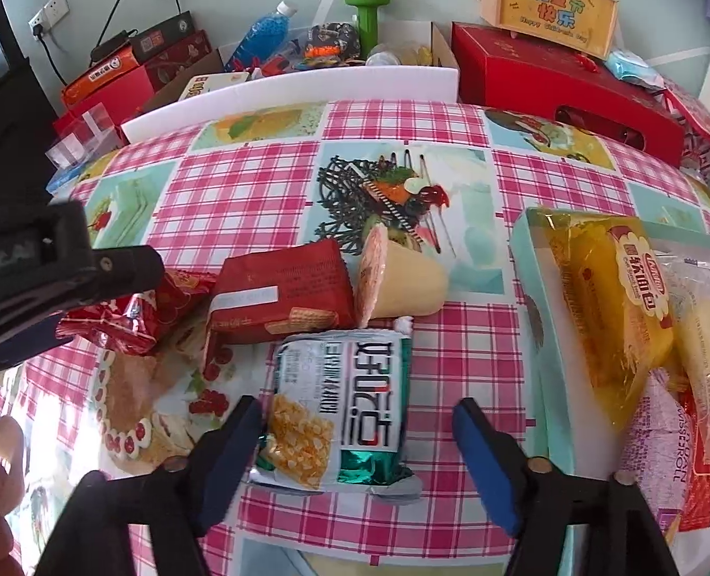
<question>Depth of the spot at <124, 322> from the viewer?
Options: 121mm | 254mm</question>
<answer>121mm</answer>
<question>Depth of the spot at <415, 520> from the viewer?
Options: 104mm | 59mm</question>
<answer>104mm</answer>
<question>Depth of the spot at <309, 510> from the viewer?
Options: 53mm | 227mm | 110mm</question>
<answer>110mm</answer>
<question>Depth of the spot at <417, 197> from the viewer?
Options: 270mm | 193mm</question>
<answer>193mm</answer>
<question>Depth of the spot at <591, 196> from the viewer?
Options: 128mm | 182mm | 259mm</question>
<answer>182mm</answer>
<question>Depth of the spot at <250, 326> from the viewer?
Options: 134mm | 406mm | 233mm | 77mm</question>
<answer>134mm</answer>
